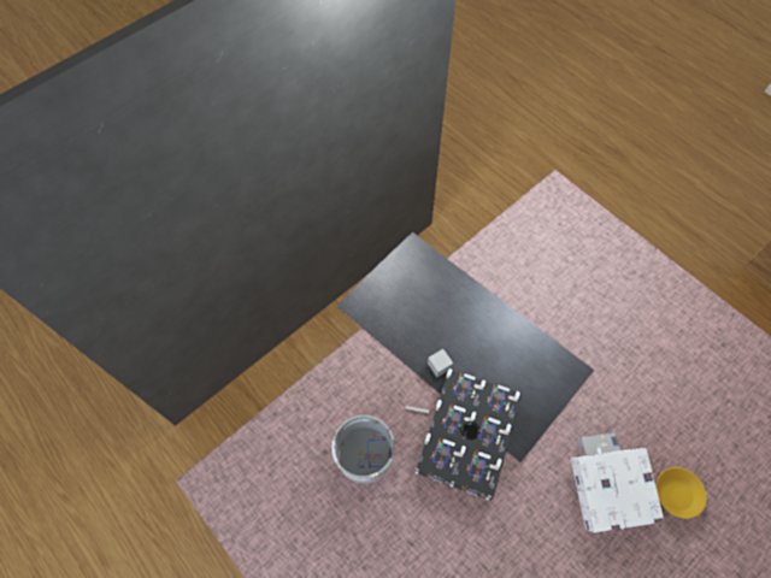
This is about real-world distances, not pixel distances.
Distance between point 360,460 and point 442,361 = 23 cm
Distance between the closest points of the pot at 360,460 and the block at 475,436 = 4 cm
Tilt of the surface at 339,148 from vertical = 0°
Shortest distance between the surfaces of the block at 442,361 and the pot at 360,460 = 14 cm
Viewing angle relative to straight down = 27°
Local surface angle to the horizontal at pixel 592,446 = 0°
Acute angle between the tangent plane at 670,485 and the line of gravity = 89°
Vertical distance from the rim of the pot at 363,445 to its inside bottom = 7 cm
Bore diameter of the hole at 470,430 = 3 cm
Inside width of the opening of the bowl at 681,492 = 8 cm
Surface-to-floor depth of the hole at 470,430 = 2 cm
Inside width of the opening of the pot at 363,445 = 10 cm
